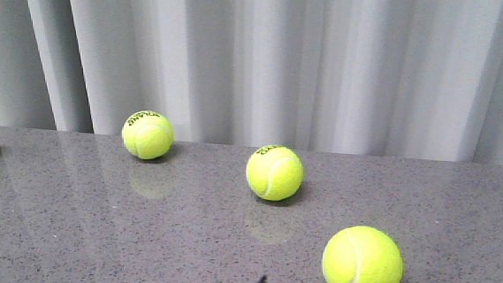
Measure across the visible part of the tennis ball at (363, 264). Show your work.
Real size ≈ 6.6 cm
Edge pixels: (322, 264), (402, 264)
Size in pixels = 402 - 322 = 80 px
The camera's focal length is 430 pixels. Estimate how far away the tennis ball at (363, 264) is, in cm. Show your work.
Distance = focal length · real size / size in pixels = 430 · 6.6 / 80 = 35.5 cm
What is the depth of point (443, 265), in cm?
43.0
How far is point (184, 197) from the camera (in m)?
0.531
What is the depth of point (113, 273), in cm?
41.2
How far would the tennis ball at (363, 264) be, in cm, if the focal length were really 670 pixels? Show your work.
Distance = focal length · real size / size in pixels = 670 · 6.6 / 80 = 55.3 cm
